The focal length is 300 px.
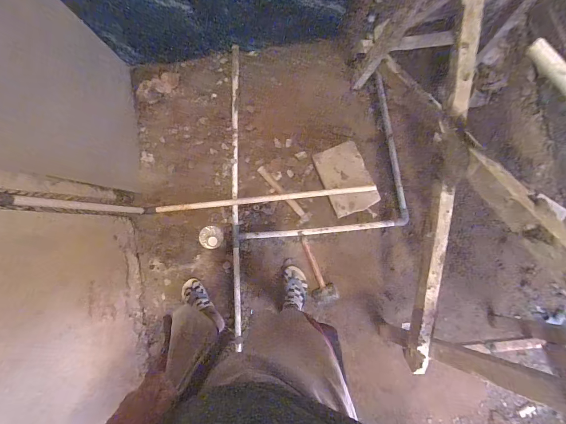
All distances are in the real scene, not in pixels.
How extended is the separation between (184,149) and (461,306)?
145.3cm

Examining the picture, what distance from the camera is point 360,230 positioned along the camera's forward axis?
1364mm

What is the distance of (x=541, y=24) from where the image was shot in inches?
20.32

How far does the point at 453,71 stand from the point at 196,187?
41.64 inches

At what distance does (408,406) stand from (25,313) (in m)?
1.427

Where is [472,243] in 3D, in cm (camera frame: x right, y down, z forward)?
(83.6, 13.8, 131.8)

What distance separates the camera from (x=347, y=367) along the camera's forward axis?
131.8cm

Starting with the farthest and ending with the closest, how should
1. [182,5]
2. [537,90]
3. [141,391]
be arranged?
[182,5]
[537,90]
[141,391]

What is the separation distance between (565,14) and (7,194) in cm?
119.4

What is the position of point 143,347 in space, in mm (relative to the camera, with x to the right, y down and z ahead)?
(-587, 569, 1258)

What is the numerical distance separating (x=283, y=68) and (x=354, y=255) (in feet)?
2.978

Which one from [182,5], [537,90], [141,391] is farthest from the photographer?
[182,5]

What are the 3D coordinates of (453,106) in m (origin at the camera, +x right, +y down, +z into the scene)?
(0.389, -0.240, 0.681)

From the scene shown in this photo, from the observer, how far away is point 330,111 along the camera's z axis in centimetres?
137.9

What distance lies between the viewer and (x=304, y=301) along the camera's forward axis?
131.8 centimetres

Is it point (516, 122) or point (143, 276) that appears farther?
point (143, 276)

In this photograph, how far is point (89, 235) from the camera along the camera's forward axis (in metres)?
0.959

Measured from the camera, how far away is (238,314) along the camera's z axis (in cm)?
130.9

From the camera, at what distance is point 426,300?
0.858 m

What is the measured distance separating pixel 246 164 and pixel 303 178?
0.886ft

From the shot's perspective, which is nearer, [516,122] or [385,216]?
[516,122]

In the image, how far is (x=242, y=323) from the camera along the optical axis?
4.287ft

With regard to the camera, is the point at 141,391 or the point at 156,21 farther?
the point at 156,21
